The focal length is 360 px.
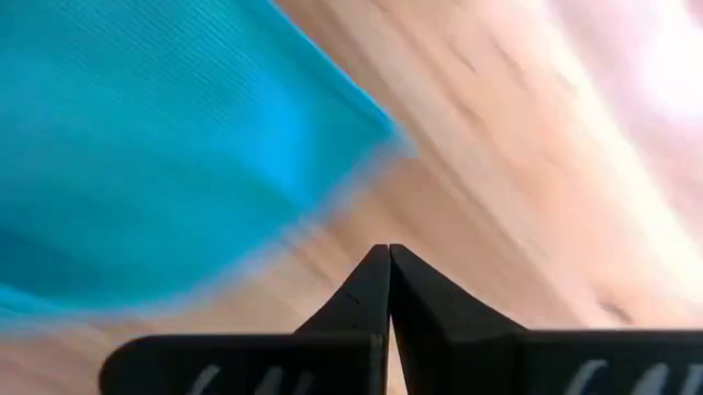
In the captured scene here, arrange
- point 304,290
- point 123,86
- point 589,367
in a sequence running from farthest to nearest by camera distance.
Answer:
1. point 304,290
2. point 123,86
3. point 589,367

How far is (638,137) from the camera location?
144 mm

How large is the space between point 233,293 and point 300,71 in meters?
0.077

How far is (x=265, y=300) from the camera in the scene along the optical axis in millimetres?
125

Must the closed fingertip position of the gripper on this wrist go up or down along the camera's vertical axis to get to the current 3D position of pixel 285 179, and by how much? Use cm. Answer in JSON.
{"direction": "up", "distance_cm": 2.5}

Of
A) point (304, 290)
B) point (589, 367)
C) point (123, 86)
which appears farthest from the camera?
point (304, 290)

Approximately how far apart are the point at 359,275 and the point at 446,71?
0.077 m

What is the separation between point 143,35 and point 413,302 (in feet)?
0.328

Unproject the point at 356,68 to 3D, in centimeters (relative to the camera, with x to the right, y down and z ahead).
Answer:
(-0.1, -4.1, 11.2)

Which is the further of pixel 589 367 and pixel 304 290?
pixel 304 290

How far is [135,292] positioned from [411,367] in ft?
0.299

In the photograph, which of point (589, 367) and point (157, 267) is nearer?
point (589, 367)

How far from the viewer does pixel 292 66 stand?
108mm

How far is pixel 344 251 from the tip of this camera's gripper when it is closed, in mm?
24

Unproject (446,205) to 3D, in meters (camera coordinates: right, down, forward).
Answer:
(0.032, 0.003, 0.131)

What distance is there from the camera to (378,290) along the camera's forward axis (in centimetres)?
7.4

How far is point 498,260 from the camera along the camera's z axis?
143 mm

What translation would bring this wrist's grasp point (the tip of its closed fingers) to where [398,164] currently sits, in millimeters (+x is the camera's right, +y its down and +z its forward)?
(3, -30, 14)

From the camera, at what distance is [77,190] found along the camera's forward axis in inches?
4.05

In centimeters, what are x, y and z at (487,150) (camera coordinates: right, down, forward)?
(4.7, -1.7, 13.0)

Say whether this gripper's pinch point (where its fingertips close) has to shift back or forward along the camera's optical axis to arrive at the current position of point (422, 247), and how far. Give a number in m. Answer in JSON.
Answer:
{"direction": "forward", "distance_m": 0.024}

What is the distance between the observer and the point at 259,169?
113 millimetres

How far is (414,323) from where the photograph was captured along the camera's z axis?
73mm

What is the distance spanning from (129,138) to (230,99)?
3.1cm

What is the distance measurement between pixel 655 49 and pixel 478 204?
0.091 meters

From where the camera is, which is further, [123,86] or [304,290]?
[304,290]

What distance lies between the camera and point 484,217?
0.136 metres
